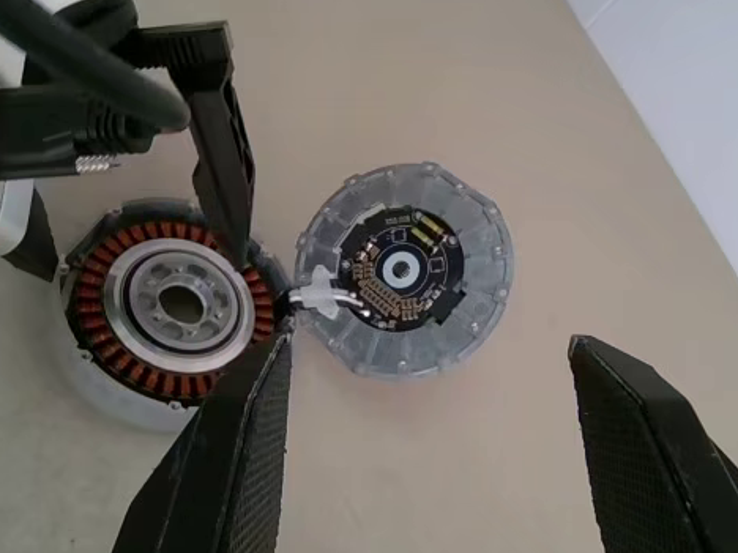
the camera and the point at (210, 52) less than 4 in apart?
No.

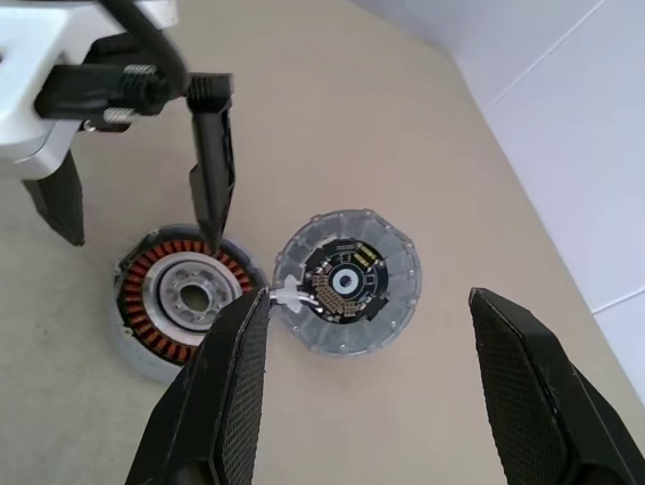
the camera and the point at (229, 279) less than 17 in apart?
Yes.

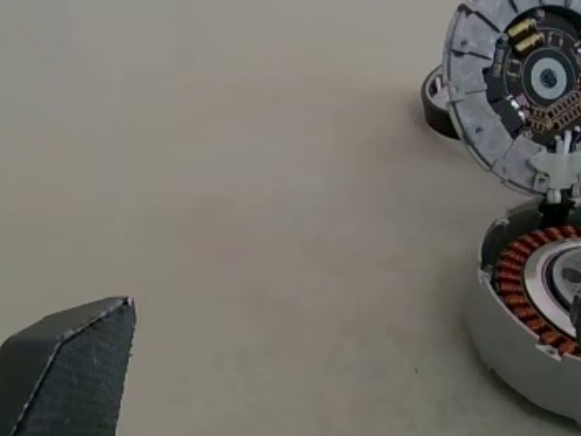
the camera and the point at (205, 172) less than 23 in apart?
Yes.

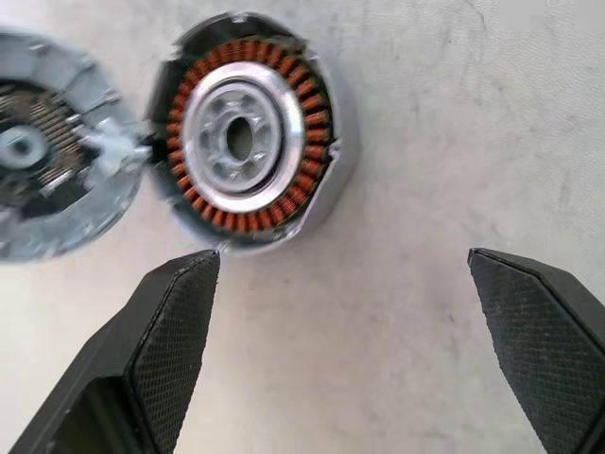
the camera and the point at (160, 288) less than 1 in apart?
No.

